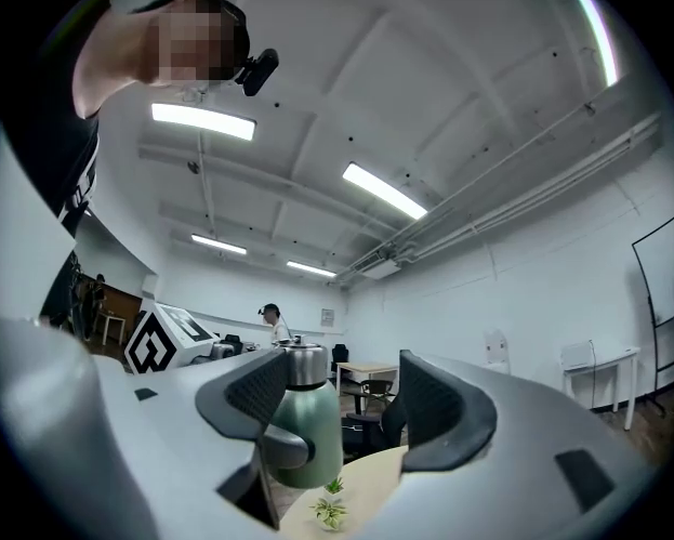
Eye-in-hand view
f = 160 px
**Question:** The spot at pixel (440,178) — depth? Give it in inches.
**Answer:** 89.0

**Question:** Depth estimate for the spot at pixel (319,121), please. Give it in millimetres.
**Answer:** 1625

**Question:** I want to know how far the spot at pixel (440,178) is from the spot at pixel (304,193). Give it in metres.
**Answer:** 2.354

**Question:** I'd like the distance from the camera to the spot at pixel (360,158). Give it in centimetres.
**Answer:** 216.8

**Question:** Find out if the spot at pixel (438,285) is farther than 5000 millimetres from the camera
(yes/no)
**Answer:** no

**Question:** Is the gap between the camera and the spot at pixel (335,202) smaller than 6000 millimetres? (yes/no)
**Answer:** yes

